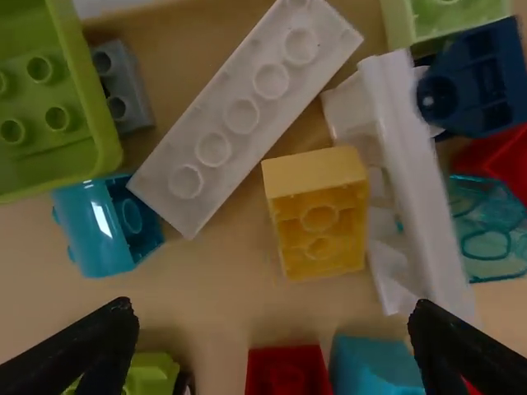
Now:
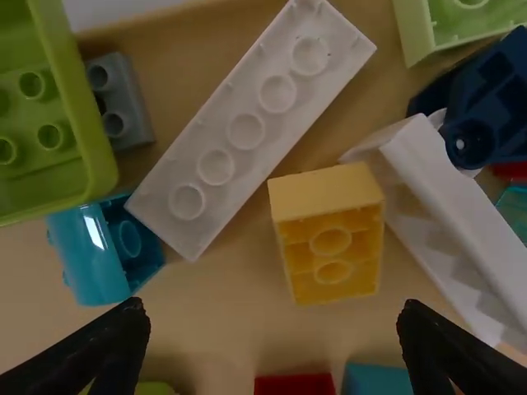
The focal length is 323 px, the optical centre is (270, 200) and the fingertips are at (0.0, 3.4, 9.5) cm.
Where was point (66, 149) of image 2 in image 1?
[72, 130]
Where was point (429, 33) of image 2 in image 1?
[411, 25]
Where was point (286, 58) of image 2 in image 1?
[279, 48]
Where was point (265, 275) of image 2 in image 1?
[258, 253]
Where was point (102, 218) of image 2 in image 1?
[107, 194]
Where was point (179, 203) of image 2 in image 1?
[178, 184]
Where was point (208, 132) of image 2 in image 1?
[206, 117]
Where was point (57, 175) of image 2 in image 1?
[63, 155]
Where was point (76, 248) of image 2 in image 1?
[81, 224]
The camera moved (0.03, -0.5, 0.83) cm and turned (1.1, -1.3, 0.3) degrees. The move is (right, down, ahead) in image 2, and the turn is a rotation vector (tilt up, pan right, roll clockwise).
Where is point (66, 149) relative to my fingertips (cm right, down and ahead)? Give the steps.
Match in image 1: (72, 130)
Lens distortion: small
Without the rotation = (72, 130) rotated by (-1.1, 1.3, -0.3) degrees = (82, 138)
Disparity in x = 82 − 66 = 16 px
Pixels from centre = 82 − 270 = -188 px
Depth = (focal length × move right − pixels from centre × move ahead) / disparity = (323 × 0.03 − (-188) × 0.83) / 16 = (9.69 − (-156.04)) / 16 = 165.73 / 16 = 10.4 cm
Right of the camera = (x − centre x) × depth / focal length = (66 − 270) × 10.4 / 323 = -6.6 cm
Down from the camera = (y − centre y) × depth / focal length = (149 − 200) × 10.4 / 323 = -1.6 cm
Offset = (right, down, depth) − fingertips = (-6.6, -1.6, 10.4) − (0.0, 3.4, 9.5) = (-6.6, -5.0, 0.9) cm
Between the fingers? no
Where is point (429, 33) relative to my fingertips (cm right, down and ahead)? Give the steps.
Match in image 1: (411, 25)
Lens distortion: small
Without the rotation = (411, 25) rotated by (-1.1, 1.3, -0.3) degrees = (417, 30)
Disparity in x = 417 − 429 = -12 px
Pixels from centre = 417 − 270 = 147 px
Depth = (focal length × move right − pixels from centre × move ahead) / disparity = (323 × 0.03 − 147 × 0.83) / (-12) = (9.69 − 122.01) / (-12) = -112.32 / (-12) = 9.4 cm
Right of the camera = (x − centre x) × depth / focal length = (429 − 270) × 9.4 / 323 = 4.6 cm
Down from the camera = (y − centre y) × depth / focal length = (33 − 200) × 9.4 / 323 = -4.9 cm
Offset = (right, down, depth) − fingertips = (4.6, -4.9, 9.4) − (0.0, 3.4, 9.5) = (4.6, -8.3, -0.1) cm
Between the fingers? no
